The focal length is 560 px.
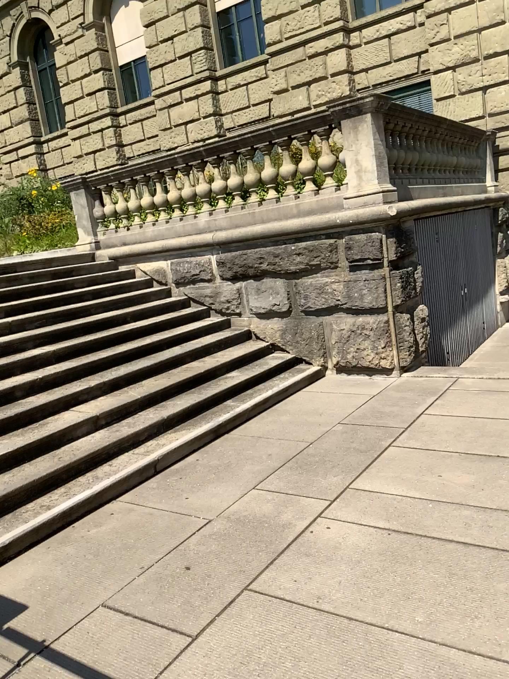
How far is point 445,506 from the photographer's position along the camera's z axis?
3197 mm

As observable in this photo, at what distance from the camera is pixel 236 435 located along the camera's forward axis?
192 inches

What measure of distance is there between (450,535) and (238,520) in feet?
3.91

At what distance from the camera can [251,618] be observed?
2436mm

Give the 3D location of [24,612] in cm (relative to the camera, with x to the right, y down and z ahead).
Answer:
(-111, 136, 273)

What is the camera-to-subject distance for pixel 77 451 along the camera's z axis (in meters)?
4.28

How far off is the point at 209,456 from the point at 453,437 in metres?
1.87

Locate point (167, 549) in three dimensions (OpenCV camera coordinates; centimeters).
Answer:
(-48, 120, 312)

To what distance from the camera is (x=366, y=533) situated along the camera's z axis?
301cm

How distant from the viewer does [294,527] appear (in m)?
3.17

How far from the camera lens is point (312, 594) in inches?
100

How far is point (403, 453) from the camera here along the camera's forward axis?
158 inches

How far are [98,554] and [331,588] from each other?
4.48ft

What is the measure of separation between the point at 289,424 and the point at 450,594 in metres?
2.63

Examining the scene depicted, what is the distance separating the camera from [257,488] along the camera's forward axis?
12.3 ft

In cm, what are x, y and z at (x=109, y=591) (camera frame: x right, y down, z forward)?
(-72, 128, 280)
